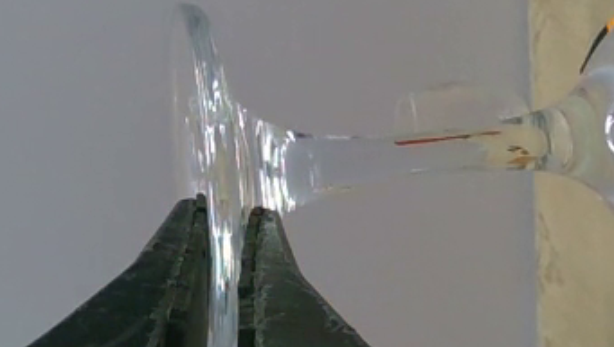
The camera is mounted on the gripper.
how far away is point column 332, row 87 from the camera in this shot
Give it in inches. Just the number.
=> 30.1
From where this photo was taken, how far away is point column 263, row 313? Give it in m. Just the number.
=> 0.092
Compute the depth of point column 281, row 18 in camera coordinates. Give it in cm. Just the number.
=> 75.1
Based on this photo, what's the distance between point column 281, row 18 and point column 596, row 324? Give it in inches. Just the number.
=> 15.5
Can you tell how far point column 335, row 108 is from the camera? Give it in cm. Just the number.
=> 76.6
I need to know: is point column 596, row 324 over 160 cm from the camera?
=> no
